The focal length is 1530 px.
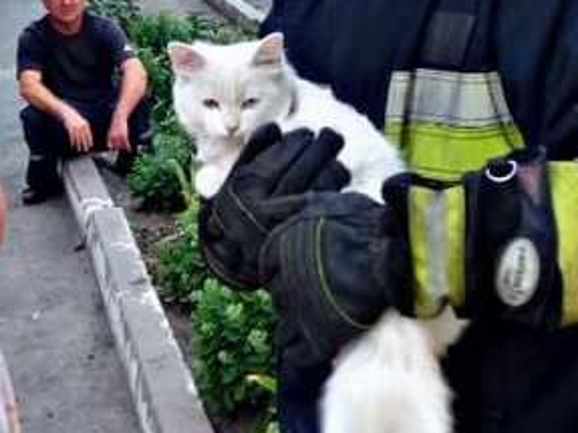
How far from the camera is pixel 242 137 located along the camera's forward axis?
90.0 inches

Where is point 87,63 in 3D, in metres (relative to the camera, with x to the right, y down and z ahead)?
(-1.01, -0.78, 7.89)

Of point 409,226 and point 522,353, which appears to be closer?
point 409,226

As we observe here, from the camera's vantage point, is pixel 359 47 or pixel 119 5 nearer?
pixel 359 47

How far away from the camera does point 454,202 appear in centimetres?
155

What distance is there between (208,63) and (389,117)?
62cm

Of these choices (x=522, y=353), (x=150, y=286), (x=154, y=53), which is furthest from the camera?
(x=154, y=53)

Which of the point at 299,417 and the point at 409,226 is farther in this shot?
the point at 299,417

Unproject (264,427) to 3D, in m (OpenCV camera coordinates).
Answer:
(-0.07, 0.64, 4.67)

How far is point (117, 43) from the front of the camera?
7894 mm

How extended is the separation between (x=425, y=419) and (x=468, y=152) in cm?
34

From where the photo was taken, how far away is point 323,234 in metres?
1.65

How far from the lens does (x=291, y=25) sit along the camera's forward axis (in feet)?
7.17

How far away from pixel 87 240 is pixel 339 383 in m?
5.35

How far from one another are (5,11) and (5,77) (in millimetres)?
3743

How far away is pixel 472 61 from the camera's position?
5.88ft

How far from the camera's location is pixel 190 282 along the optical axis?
19.0 feet

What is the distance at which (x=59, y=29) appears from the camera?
25.8ft

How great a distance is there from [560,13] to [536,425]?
1.73 ft

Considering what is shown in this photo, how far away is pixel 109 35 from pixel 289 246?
637 cm

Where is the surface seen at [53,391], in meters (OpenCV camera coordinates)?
(-0.83, 0.62, 5.52)

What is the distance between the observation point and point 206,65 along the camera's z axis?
8.11ft

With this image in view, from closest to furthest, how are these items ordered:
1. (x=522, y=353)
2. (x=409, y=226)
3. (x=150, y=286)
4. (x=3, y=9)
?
(x=409, y=226) → (x=522, y=353) → (x=150, y=286) → (x=3, y=9)
